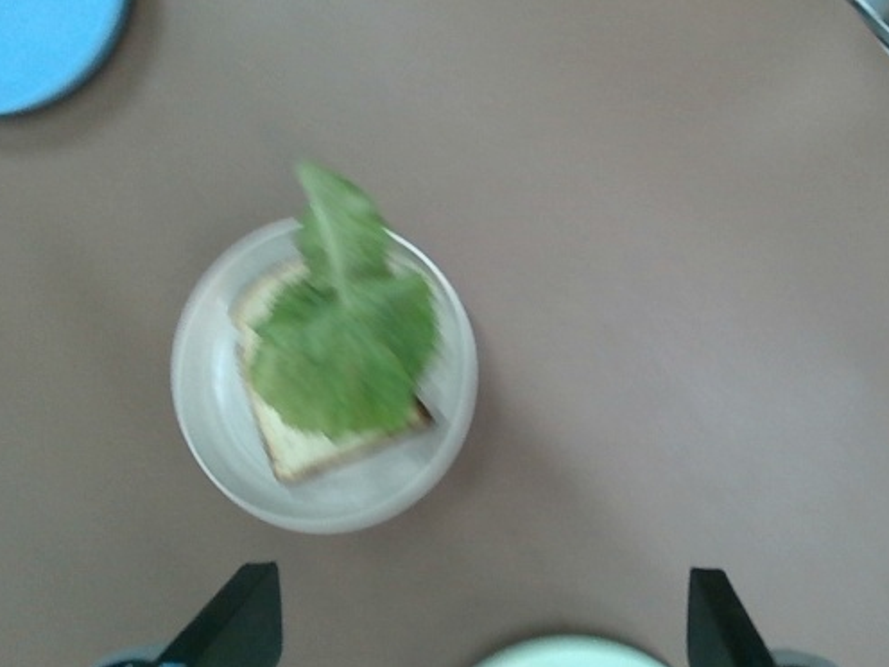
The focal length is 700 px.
**If the end effector travels 7.9 inches straight along where it's pointed, does it stop short of the slice?**
Yep

**Relative to the hand, does the lettuce leaf fall on the left or right?**
That's left.

**For alignment with the slice, what lateral step should the arm take? In inches, please.**
Should be 5 inches to the left.

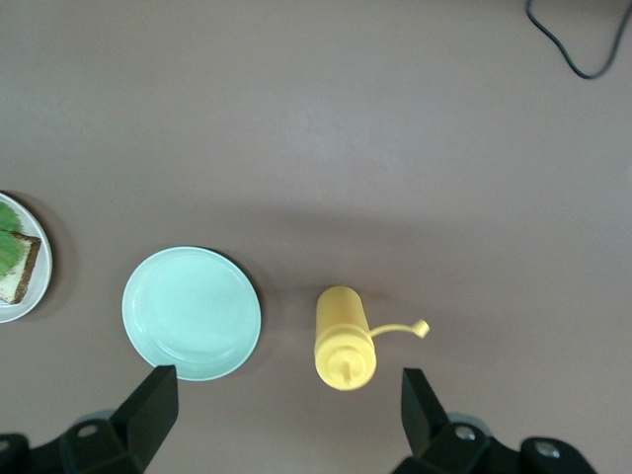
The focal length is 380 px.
**If the end effector travels 9 inches straight along where it's pointed, does it stop short of the mint green plate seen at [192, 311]?**
Yep

**Relative to the hand, does the mint green plate fall on the left or right?**
That's left.

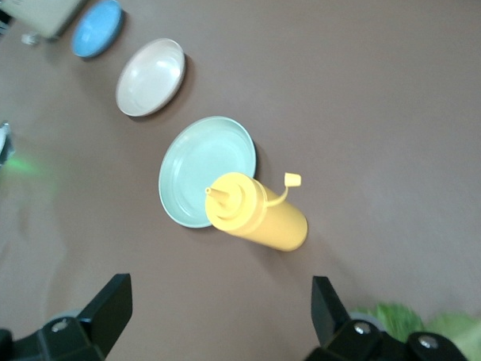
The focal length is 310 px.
**If the end effector travels 10 inches straight along where it's pointed, does it stop short of the yellow squeeze bottle?**
Nope

**Relative to the hand, does the yellow squeeze bottle fall on the left or right?**
That's right.

